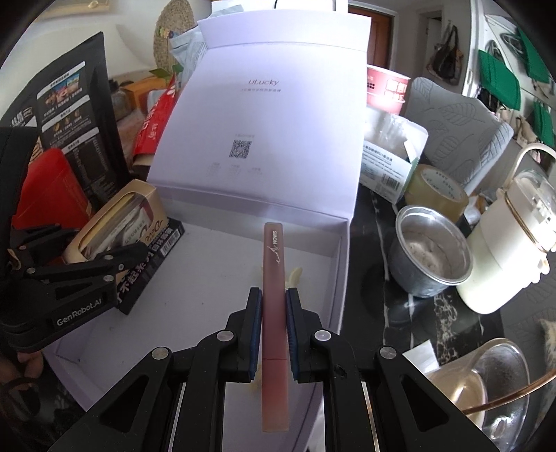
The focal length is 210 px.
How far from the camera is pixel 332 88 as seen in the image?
0.585 feet

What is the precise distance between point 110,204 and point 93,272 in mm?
72

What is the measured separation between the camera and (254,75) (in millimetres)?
195

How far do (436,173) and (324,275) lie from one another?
0.261 meters

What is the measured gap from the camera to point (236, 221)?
0.215 m

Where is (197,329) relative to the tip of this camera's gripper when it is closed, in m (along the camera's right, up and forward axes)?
(-0.067, -0.043, 0.035)

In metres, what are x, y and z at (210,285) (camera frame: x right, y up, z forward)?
(-0.059, -0.046, 0.192)

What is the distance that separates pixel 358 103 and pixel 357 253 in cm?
16.1

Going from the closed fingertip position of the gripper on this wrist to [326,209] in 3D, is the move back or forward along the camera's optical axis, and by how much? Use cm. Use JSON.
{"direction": "forward", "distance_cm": 4.6}

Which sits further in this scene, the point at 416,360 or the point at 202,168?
the point at 202,168

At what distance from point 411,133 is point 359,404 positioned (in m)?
0.301

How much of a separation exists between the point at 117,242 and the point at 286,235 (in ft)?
0.502

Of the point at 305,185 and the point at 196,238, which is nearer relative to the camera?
the point at 305,185

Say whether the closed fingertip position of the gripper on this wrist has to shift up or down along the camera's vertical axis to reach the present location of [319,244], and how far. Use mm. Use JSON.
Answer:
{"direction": "up", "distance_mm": 29}

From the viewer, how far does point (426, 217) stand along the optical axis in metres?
0.192

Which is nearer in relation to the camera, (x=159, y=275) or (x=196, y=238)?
(x=159, y=275)

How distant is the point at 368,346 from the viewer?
0.156 m

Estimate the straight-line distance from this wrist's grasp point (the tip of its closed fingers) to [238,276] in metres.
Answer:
0.077

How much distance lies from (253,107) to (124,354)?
0.275 metres

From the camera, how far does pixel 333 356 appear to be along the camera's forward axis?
0.204 ft

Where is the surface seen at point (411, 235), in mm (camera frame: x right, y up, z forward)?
(159, 2, 209)

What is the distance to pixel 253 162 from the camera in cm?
18.8

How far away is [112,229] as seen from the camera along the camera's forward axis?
0.132 metres

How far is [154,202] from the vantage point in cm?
16.4

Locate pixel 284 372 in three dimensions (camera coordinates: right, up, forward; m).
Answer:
(0.005, -0.061, 0.084)
